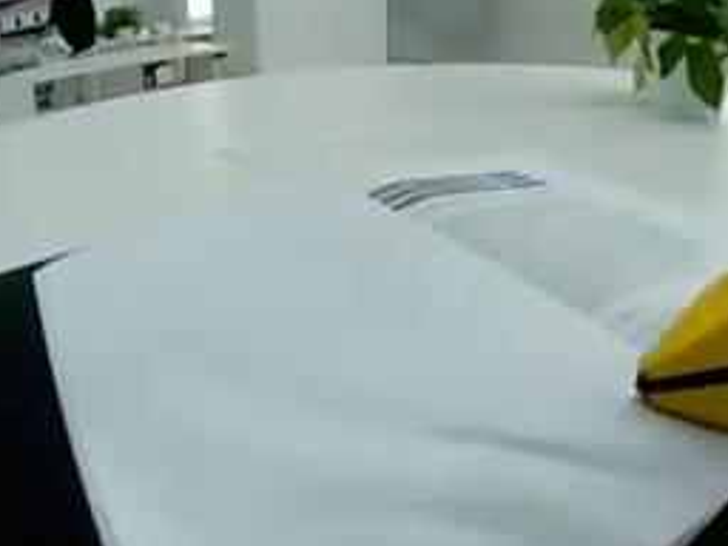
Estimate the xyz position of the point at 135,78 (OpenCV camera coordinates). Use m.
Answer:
(-1.801, -1.606, 4.384)

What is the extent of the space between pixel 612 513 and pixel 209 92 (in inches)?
35.14

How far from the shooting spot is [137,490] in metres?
0.153

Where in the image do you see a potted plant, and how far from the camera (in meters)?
[698, 12], 0.722 meters

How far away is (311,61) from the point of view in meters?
2.872

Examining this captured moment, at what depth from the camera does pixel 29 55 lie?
285.6cm

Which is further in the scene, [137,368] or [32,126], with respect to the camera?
[32,126]

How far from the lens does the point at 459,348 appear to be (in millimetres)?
211

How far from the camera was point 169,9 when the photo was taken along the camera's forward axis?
6.221 meters

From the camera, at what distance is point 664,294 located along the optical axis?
0.244 meters

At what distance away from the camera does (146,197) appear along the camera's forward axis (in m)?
0.402

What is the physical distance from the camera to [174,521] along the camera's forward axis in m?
0.142

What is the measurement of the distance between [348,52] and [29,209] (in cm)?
279.8

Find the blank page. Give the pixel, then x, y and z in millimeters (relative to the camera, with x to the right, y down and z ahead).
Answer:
(288,385), at (-25, 37, 196)

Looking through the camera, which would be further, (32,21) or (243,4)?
(32,21)

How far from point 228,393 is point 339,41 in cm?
299.2

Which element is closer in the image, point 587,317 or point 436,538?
point 436,538

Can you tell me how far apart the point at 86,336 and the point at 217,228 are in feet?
0.373

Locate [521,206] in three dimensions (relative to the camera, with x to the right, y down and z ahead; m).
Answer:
(0.093, -0.041, 0.344)
